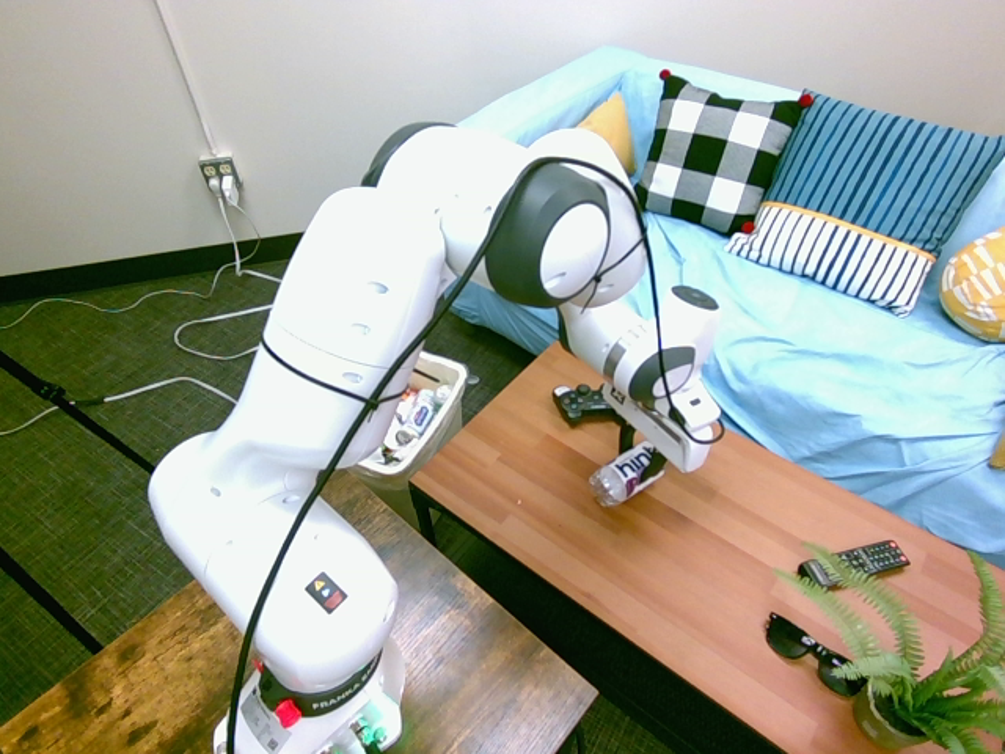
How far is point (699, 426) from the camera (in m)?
0.85
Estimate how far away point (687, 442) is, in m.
0.87
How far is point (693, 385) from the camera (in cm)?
86.9
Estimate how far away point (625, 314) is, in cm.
81.0
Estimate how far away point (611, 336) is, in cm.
79.2
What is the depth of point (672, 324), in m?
0.78
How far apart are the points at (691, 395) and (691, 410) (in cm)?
2.8
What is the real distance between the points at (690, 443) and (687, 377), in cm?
11.2
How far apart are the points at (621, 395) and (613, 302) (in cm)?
38.6
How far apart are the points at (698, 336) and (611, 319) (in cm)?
11.6
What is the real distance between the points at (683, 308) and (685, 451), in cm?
21.8
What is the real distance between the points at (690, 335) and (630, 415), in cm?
21.6
